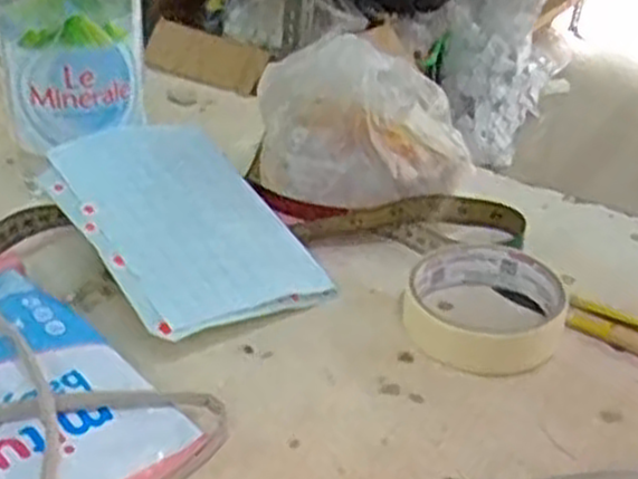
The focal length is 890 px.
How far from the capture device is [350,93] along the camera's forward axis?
512 mm

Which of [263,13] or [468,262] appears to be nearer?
[468,262]

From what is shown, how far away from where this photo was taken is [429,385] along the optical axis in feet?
1.43

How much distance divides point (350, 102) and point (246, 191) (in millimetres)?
81

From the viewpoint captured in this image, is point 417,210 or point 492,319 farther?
point 417,210

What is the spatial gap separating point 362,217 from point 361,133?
53 mm

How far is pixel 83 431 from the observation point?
381 millimetres

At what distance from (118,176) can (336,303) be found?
14.4 cm

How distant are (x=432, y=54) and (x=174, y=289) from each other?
1.80 metres

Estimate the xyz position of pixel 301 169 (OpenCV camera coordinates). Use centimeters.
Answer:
(-1.1, -4.4, 55.4)

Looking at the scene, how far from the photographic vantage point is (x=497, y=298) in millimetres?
505

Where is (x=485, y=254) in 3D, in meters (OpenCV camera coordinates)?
(0.095, 0.008, 0.502)

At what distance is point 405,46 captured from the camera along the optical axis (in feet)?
6.87

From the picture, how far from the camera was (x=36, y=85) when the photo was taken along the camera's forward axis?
0.51 m

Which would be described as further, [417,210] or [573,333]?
[417,210]

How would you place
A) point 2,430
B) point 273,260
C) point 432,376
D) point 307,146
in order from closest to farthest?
point 2,430 → point 432,376 → point 273,260 → point 307,146

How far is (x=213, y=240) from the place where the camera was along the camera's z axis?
1.590ft

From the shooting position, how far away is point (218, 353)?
450mm

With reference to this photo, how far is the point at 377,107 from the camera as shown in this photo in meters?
0.53

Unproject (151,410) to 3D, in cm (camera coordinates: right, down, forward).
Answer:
(-7.5, 7.7, 39.9)

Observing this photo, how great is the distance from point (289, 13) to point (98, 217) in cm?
120.2

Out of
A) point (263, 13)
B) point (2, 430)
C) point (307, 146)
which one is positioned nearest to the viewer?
point (2, 430)

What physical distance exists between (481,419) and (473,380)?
0.03m
